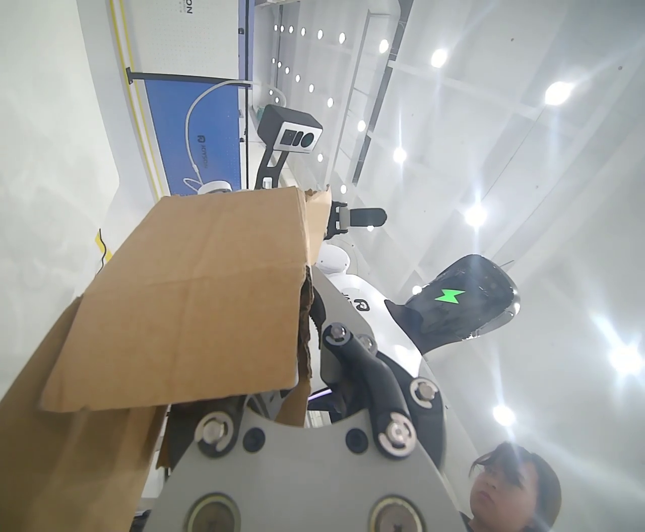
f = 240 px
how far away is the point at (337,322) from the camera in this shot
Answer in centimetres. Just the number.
9.4

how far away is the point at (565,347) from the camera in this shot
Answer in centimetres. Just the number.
290.1

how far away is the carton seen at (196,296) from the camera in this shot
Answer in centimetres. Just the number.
7.5

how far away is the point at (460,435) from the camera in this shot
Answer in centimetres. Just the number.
404.8

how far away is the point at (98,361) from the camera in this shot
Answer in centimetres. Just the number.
6.5

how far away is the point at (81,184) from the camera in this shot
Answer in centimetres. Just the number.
43.7

